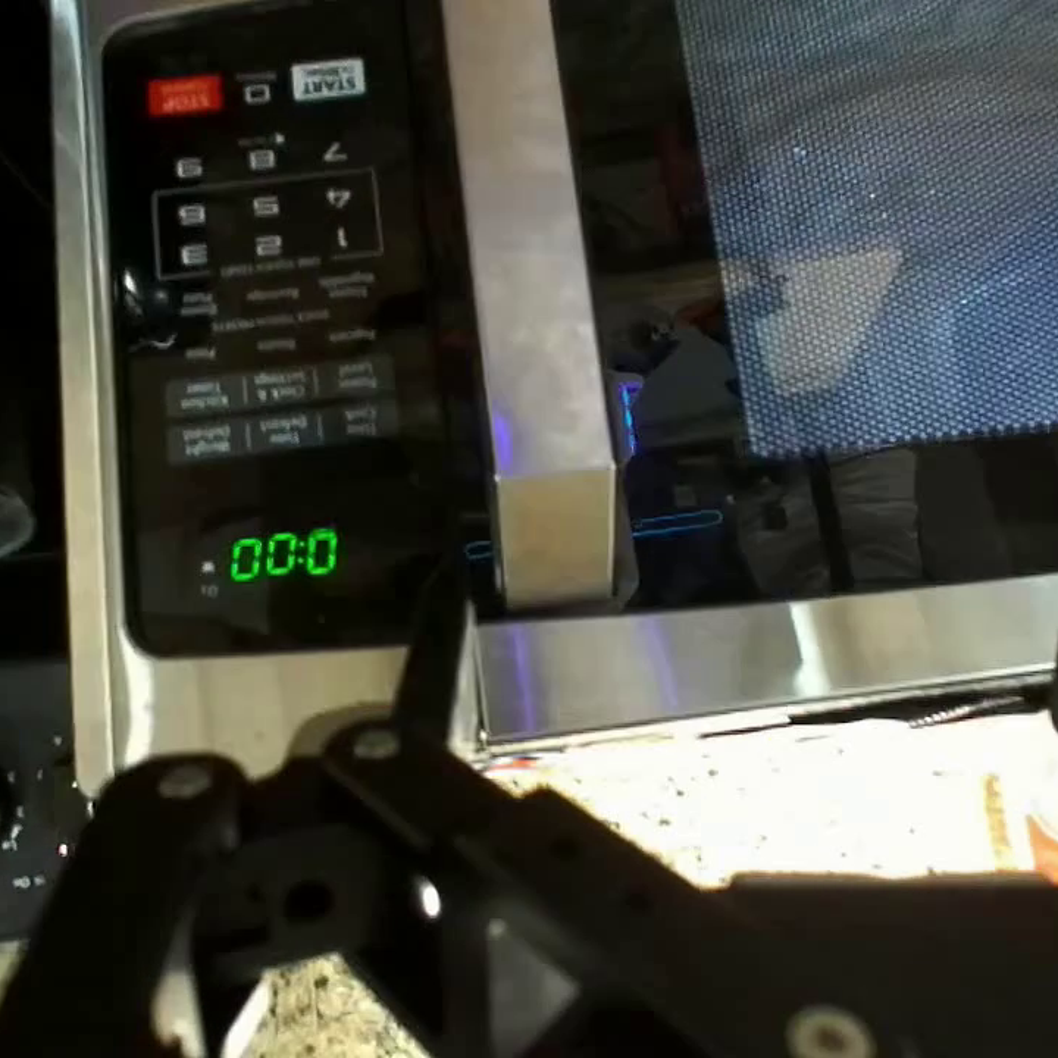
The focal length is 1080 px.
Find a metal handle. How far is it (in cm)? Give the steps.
Position in the image: (550, 435)
Edges: (477, 305), (589, 294)
Apparent size = √((589 - 477)² + (305 - 294)²) = 113 px
Actual size ≈ 2.4 cm
Depth = focal length · actual size / apparent size = 1080 · 2.4 / 113 = 22.9 cm
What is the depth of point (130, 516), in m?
0.279
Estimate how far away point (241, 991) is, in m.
0.111
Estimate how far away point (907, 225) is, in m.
0.286
